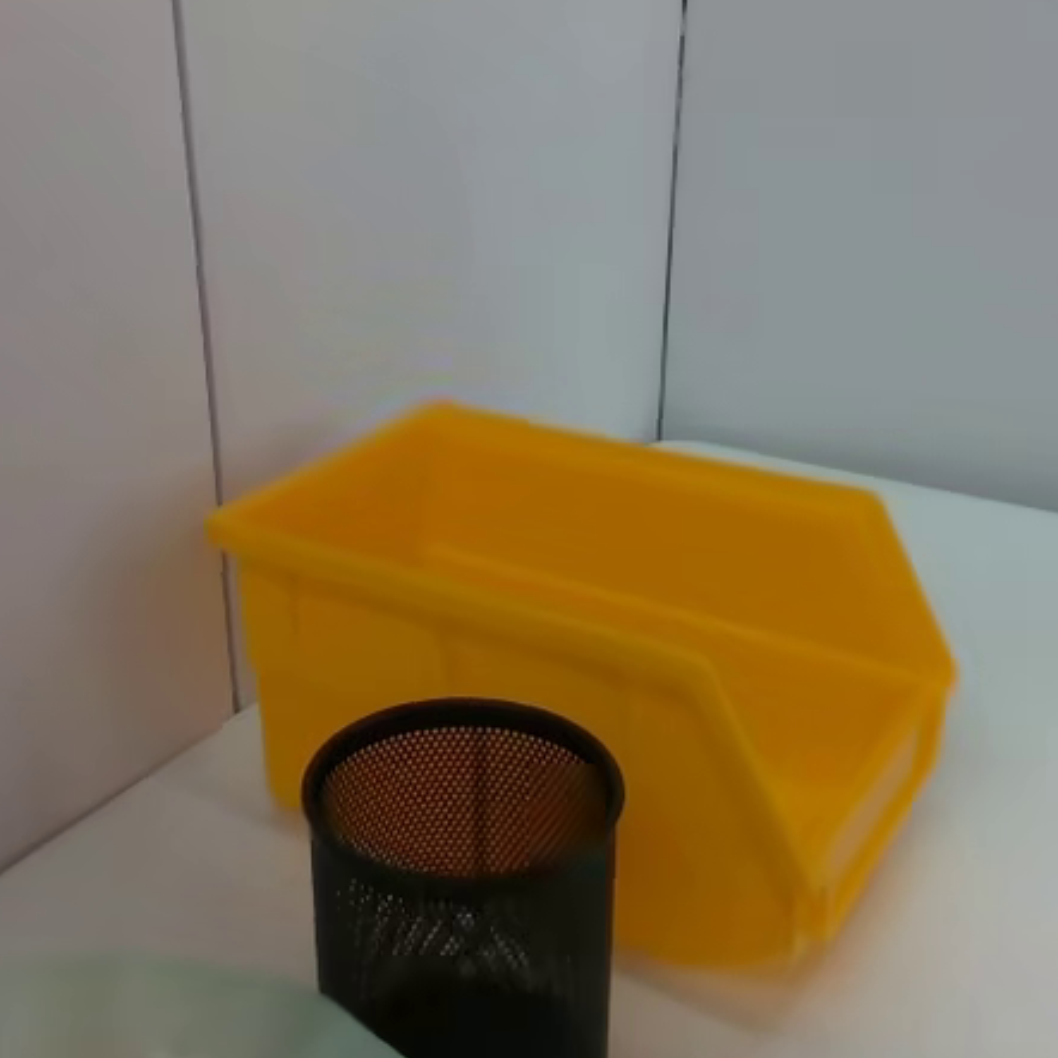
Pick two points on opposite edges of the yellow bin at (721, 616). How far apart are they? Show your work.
True size ≈ 23.8 cm
Edge pixels: (246, 619), (931, 759)
Size in pixels = √((931 - 246)² + (759 - 619)²) = 699 px
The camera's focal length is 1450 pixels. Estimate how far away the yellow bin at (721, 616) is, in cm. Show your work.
Depth = focal length · true size / size in pixels = 1450 · 23.8 / 699 = 49.4 cm
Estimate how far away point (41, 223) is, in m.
0.455
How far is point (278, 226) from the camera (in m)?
0.551
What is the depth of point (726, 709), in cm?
39.7
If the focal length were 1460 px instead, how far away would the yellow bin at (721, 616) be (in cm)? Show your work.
Depth = focal length · true size / size in pixels = 1460 · 23.8 / 699 = 49.7 cm
